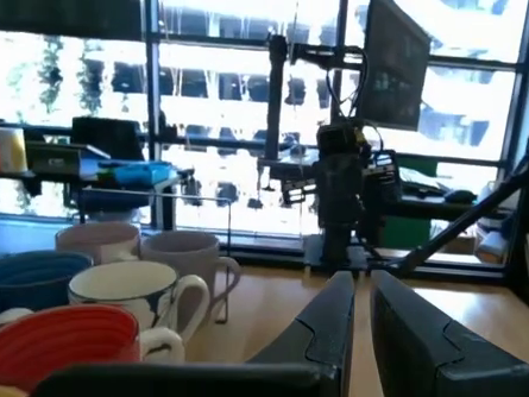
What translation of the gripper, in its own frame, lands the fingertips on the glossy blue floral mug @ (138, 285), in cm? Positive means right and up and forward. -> -16.3, -10.5, +18.0
